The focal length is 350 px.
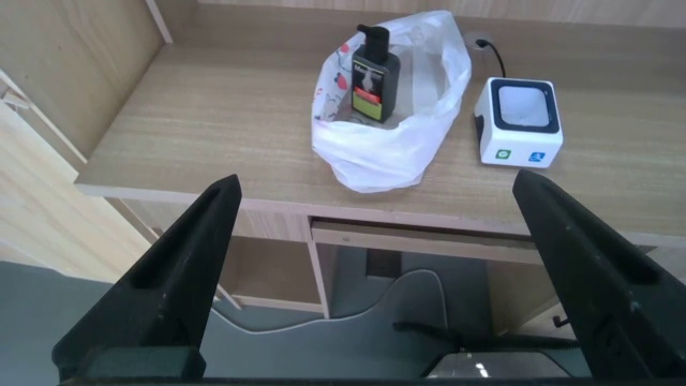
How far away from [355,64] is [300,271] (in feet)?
2.234

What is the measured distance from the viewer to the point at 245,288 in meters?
0.990

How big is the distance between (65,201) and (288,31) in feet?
1.653

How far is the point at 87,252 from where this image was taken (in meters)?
0.842

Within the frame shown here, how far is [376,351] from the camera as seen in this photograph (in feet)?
3.330

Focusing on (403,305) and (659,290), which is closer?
(659,290)

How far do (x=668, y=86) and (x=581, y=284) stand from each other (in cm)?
73.6

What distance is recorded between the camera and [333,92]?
48.8 centimetres

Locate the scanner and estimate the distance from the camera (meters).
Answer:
(518, 120), 0.463 meters

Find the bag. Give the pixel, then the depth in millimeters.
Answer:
(390, 139), 399 millimeters

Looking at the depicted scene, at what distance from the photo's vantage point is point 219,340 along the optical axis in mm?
1035

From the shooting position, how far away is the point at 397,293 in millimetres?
1101

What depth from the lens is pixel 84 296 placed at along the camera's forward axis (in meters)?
1.154

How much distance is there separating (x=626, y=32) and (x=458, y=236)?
0.559 metres

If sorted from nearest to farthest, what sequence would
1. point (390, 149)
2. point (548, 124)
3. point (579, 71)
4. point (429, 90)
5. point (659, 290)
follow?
point (659, 290)
point (390, 149)
point (548, 124)
point (429, 90)
point (579, 71)

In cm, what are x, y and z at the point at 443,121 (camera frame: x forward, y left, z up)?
(45.1, -12.9, 9.9)

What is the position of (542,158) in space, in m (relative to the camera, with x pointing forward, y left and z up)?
(0.471, -0.270, 0.055)

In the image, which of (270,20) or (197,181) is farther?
(270,20)

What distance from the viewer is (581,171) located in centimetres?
49.1
